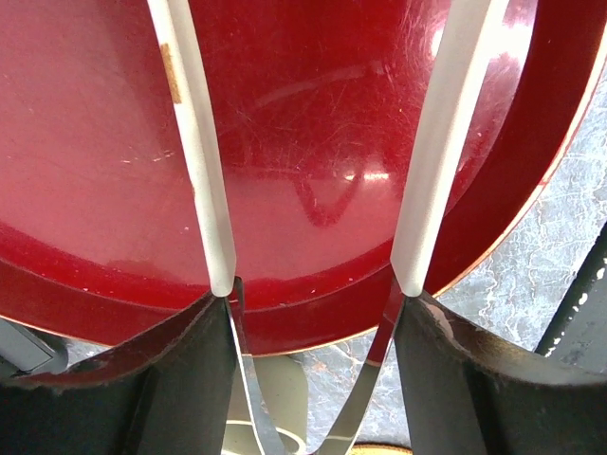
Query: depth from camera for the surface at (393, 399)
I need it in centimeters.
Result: 31.0 cm.
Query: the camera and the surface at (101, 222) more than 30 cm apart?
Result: nope
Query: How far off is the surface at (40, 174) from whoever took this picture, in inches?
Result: 7.0 in from the camera.
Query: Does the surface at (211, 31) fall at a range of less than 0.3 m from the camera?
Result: yep
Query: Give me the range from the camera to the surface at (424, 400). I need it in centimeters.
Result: It's about 9.7 cm away.
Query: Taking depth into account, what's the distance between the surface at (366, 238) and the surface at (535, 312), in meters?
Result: ~0.111 m
